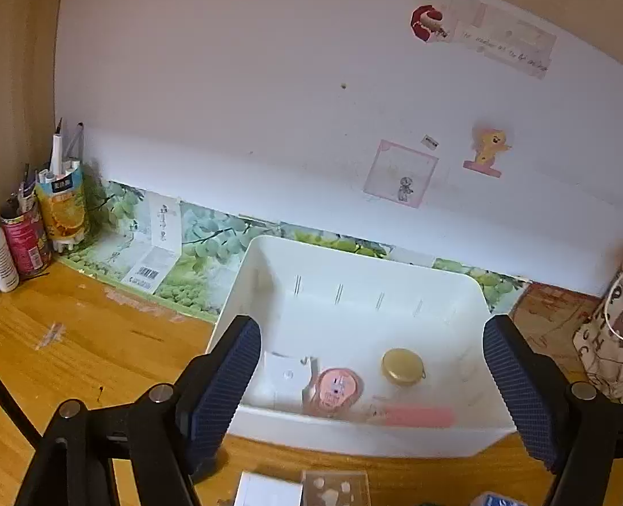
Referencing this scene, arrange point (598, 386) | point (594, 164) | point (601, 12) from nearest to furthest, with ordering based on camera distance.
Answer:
point (601, 12), point (594, 164), point (598, 386)

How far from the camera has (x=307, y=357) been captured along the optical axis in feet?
1.296

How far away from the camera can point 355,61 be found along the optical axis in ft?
1.100

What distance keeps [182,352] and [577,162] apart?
54.3 centimetres

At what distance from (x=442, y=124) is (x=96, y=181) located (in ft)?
1.689

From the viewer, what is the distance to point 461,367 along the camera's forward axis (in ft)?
1.396

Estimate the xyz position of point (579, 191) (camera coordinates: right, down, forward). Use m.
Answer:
(0.349, -0.077, 0.357)

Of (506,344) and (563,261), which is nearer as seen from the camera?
(506,344)

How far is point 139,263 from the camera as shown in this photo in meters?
0.492

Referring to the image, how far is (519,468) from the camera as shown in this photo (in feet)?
0.998

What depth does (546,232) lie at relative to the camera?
400 mm

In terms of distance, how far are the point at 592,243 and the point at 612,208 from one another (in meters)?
0.062

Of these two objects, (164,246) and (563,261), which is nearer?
(563,261)

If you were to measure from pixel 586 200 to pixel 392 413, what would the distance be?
37.4cm

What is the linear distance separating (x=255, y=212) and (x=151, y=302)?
0.190 meters

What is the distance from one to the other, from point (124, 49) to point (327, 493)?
565mm

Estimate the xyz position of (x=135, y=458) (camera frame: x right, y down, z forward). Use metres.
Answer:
(-0.039, 0.043, 0.058)

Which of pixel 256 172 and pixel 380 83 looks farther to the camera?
pixel 256 172

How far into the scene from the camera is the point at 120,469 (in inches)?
10.21

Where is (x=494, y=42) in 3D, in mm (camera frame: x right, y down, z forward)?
(188, -226, 288)

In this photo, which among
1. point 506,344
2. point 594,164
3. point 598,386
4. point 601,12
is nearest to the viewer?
point 506,344

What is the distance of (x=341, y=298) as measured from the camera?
0.495 meters

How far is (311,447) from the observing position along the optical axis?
314 millimetres
